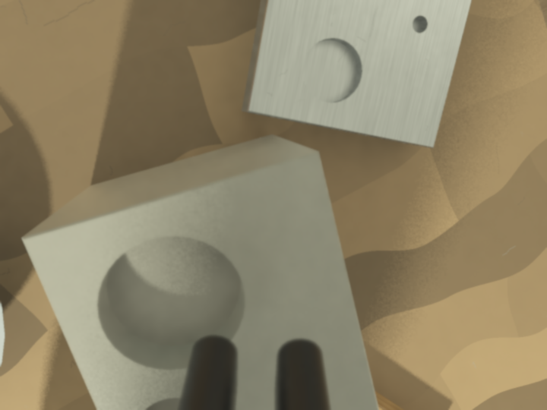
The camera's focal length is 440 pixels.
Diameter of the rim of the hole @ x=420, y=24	0.6cm
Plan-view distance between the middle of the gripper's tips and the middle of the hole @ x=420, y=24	11.4cm
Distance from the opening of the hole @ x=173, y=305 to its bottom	1.3cm
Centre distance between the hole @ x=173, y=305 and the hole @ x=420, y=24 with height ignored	12.4cm
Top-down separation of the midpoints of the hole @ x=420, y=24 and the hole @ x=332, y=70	3.8cm
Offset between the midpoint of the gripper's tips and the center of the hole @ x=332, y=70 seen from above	8.0cm
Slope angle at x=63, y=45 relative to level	0°
